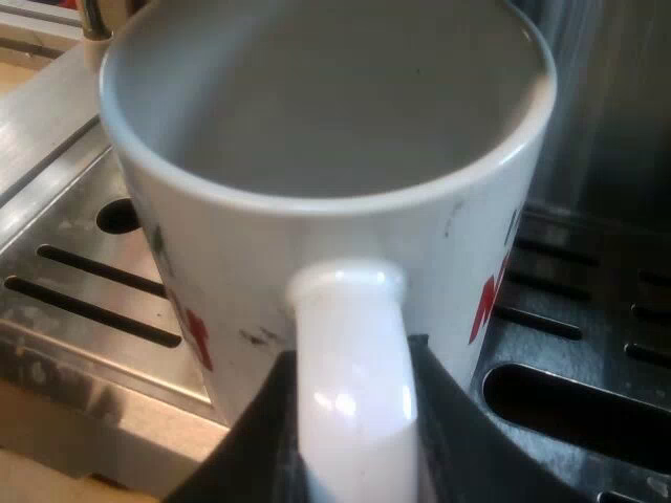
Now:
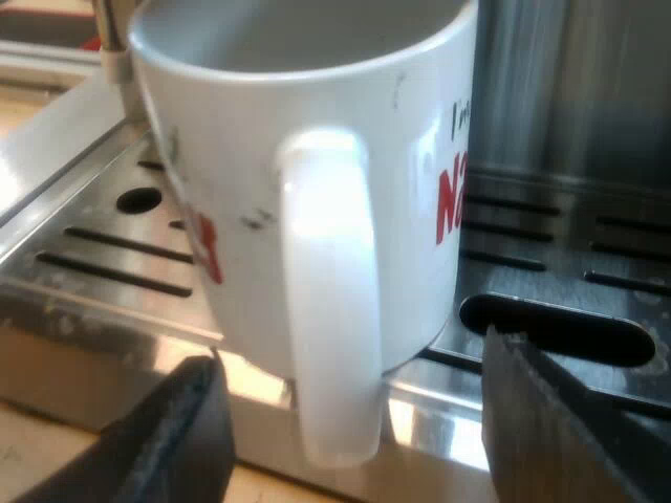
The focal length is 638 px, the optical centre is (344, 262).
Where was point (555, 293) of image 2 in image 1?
[591, 370]
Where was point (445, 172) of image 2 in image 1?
[491, 278]
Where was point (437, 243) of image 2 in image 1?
[470, 341]
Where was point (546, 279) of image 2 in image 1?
[582, 350]
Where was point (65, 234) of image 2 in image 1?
[39, 255]
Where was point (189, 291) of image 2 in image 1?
[175, 341]
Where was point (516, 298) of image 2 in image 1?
[548, 373]
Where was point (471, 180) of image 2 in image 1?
hidden
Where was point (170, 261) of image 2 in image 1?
[154, 297]
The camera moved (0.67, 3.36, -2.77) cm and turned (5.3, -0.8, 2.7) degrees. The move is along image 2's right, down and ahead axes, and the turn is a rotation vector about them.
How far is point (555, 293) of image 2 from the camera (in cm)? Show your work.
Same point in image 1: (591, 370)
Lens distortion: small
Without the rotation = (591, 370) rotated by (-5.3, 0.8, -2.7) degrees = (613, 420)
Shift in y = 420 - 293 = 127 px
Pixels from centre = 420 - 262 = 158 px
Depth = (focal length * move down - pixels from centre * move ahead) / shift = (638 * 3.36 - 158 * (-2.77)) / 127 = (2143.68 - (-437.66)) / 127 = 2581.34 / 127 = 20.3 cm
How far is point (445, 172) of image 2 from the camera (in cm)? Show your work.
Same point in image 1: (491, 278)
Lens distortion: small
Without the rotation = (491, 278) rotated by (-5.3, 0.8, -2.7) degrees = (503, 330)
Shift in y = 330 - 172 = 158 px
Pixels from centre = 330 - 262 = 68 px
Depth = (focal length * move down - pixels from centre * move ahead) / shift = (638 * 3.36 - 68 * (-2.77)) / 158 = (2143.68 - (-188.36)) / 158 = 2332.04 / 158 = 14.8 cm
